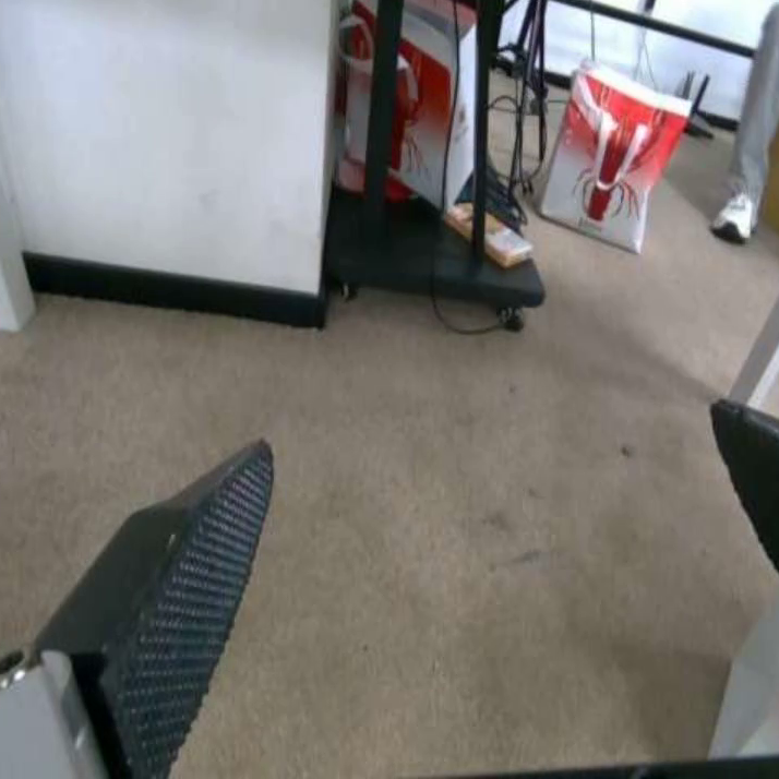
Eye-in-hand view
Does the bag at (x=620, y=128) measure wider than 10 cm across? Yes.
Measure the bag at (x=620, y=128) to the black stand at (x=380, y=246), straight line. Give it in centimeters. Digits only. 72.3
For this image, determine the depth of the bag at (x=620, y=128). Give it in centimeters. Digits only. 133.1
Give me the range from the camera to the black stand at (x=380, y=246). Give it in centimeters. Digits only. 99.6
